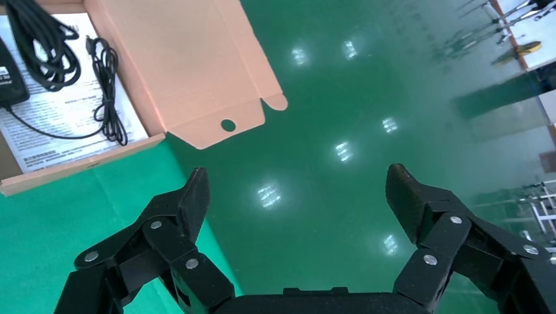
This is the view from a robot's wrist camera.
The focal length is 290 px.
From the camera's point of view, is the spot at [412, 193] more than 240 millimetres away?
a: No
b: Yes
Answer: a
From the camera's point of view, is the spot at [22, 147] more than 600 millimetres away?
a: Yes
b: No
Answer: b
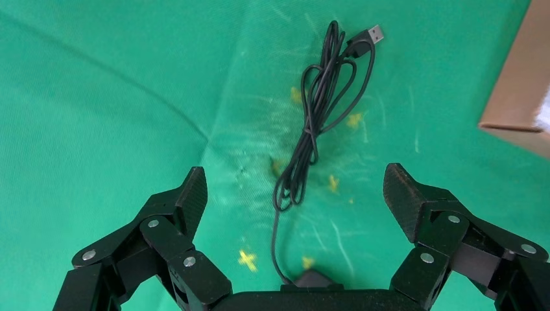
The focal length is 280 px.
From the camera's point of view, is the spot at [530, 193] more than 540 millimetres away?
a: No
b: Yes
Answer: a
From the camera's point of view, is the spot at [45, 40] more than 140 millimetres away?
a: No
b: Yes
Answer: b
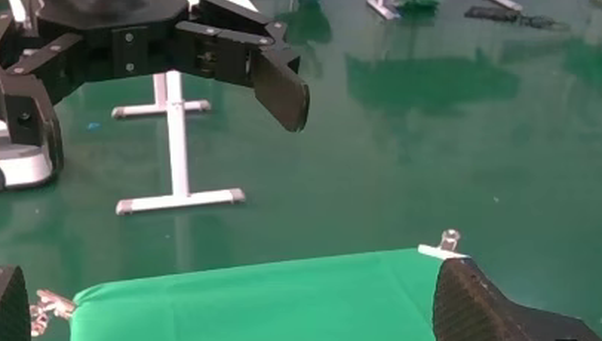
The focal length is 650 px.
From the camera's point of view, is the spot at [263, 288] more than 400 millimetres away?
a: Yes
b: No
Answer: a
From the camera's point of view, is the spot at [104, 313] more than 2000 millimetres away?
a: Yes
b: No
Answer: b
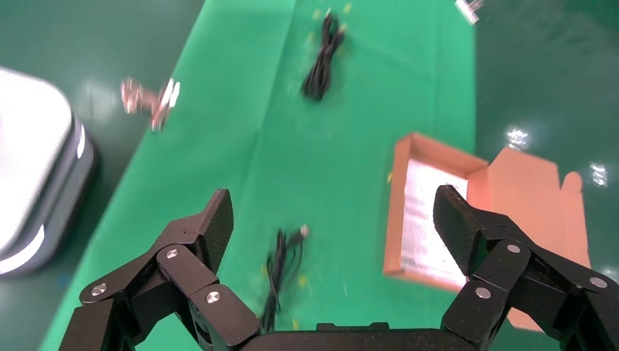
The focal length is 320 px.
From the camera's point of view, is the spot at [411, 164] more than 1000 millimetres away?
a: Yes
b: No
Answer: b
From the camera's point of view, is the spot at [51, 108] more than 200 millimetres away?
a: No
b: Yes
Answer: b
